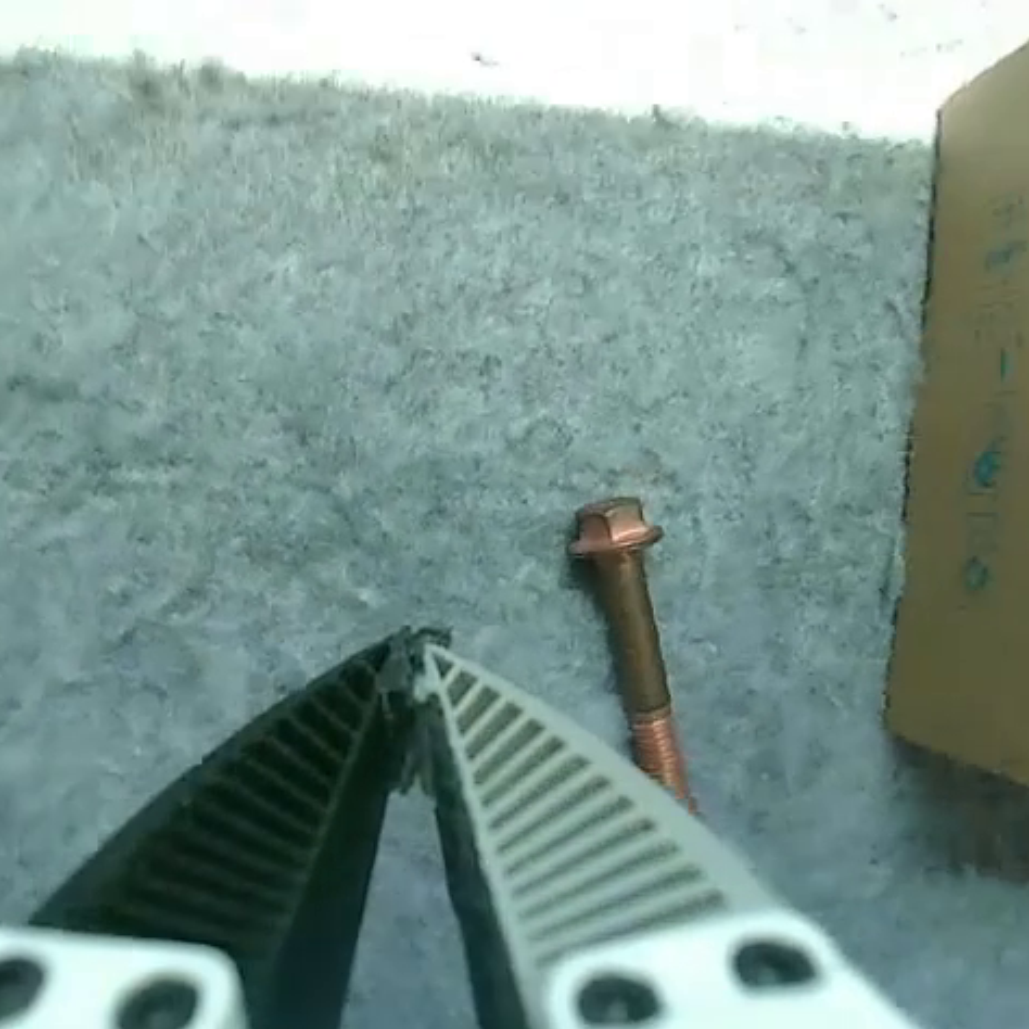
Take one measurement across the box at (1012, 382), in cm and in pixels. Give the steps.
Actual size ≈ 15.0 cm
Edge pixels: (1012, 55), (1012, 778)
Size in the image = 778 - 55 = 723 px
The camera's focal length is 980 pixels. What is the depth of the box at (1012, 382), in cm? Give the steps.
Depth = focal length · actual size / size in the image = 980 · 15.0 / 723 = 20.3 cm
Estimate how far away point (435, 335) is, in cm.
22.2
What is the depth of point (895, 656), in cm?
22.5
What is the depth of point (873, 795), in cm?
23.1
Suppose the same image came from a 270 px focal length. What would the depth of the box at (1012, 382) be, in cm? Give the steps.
Depth = focal length · actual size / size in the image = 270 · 15.0 / 723 = 5.6 cm
